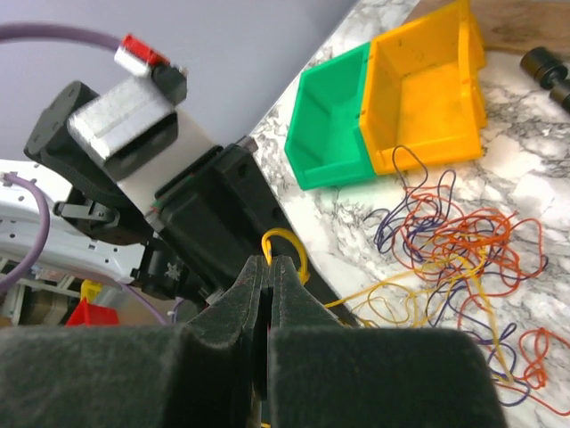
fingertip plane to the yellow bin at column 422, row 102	33 centimetres
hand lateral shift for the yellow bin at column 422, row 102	19 centimetres right
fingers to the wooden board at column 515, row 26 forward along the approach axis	35 centimetres
